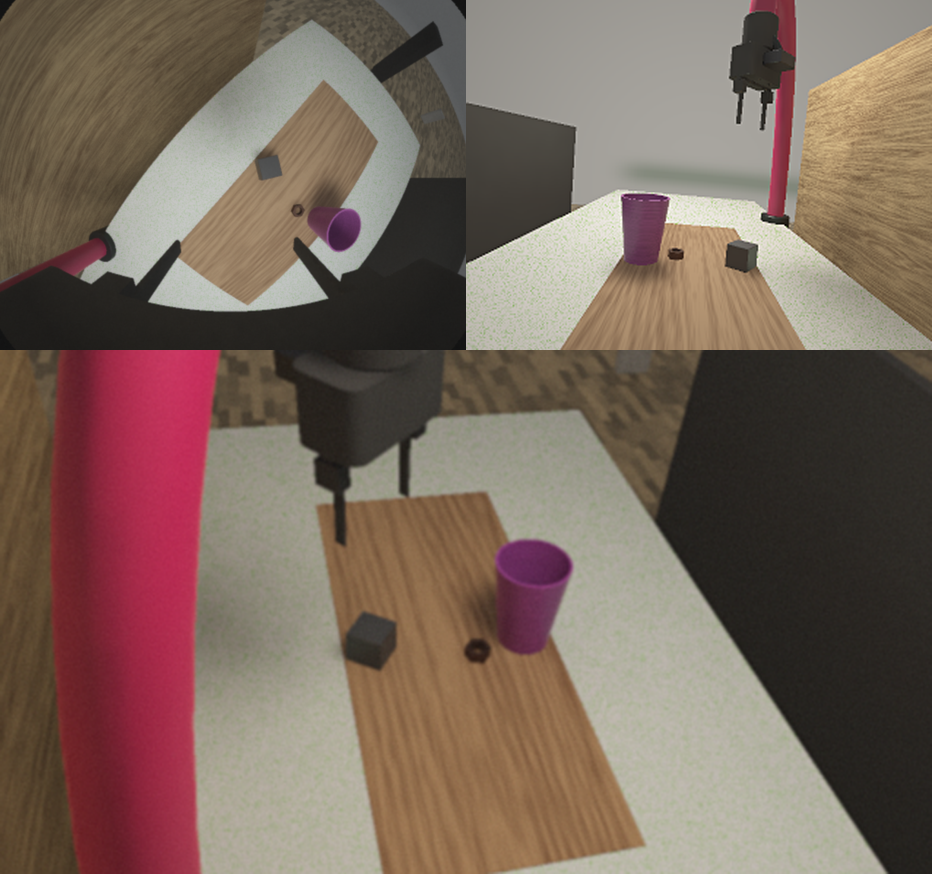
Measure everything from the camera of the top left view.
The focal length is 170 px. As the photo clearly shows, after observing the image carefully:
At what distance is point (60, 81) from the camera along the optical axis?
0.172 meters

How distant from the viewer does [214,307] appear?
0.362 m

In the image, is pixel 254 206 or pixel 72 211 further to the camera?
pixel 72 211

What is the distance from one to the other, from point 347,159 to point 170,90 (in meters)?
0.580

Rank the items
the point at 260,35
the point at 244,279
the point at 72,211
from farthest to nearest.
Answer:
the point at 260,35, the point at 72,211, the point at 244,279

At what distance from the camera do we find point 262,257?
14.38 inches

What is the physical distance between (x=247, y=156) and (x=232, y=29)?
0.496 meters

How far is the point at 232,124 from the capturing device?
0.369 m

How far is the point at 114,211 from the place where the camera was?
31.76 inches

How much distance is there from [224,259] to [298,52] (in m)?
0.569

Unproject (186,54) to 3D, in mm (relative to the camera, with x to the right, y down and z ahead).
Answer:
(-143, -367, 430)

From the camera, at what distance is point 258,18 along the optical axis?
0.503 metres

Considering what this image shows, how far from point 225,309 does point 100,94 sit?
0.617 meters

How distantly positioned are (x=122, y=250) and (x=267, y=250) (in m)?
0.365

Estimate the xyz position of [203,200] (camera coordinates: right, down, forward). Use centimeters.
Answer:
(-6.3, 5.4, 36.5)

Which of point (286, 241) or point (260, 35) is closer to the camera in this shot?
point (286, 241)

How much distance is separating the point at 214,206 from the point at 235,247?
0.105 metres

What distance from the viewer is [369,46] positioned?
4.079 ft

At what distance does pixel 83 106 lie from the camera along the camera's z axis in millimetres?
264

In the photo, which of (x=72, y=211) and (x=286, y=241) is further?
(x=72, y=211)

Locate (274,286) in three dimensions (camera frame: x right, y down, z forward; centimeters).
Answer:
(10.3, 27.9, 36.7)

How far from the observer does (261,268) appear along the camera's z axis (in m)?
0.365

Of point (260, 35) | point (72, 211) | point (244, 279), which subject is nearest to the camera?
point (244, 279)
